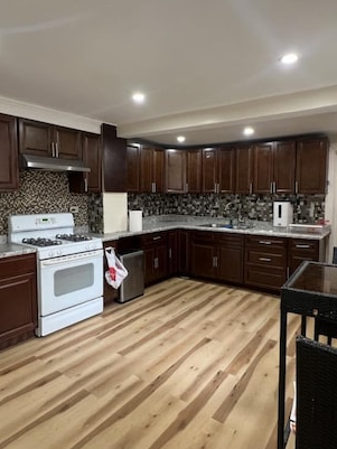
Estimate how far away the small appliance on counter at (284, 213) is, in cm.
434.0
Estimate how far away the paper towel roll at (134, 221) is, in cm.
409.0
